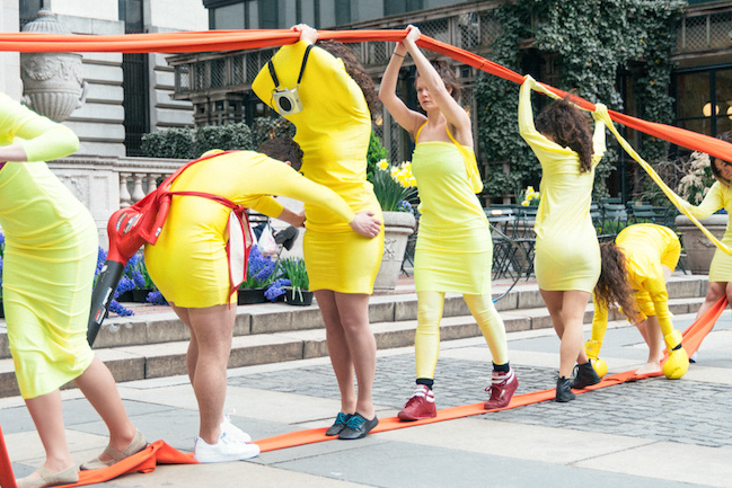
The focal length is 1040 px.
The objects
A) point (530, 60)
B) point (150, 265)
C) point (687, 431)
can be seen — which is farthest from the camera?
point (530, 60)

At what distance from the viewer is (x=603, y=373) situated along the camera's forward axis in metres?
7.23

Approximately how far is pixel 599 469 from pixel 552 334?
6008 mm

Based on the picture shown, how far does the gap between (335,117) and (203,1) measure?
23622 mm

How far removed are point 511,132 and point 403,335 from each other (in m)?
13.3

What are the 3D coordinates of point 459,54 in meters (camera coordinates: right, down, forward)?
(0.60, -1.22, 6.75)

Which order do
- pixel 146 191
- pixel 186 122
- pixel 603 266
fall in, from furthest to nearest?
1. pixel 186 122
2. pixel 146 191
3. pixel 603 266

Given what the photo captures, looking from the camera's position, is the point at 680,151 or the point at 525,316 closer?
the point at 525,316

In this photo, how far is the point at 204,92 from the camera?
27.1 metres

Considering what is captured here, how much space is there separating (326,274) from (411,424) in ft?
3.63

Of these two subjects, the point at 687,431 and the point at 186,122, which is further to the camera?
the point at 186,122

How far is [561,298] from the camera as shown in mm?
6782

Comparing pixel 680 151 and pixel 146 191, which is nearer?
pixel 146 191

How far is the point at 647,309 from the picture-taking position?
7358mm

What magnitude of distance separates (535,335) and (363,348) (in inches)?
218

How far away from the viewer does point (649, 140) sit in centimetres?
2368

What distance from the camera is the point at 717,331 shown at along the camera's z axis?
10.6 meters

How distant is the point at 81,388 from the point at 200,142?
70.8 ft

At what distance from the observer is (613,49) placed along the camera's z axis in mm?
22989

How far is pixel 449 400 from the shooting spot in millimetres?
6714

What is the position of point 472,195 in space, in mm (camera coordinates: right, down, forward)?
(600, -275, 5948)

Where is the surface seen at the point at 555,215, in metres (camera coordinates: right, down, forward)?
(1.20, -0.18, 6.71)

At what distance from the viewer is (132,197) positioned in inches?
602
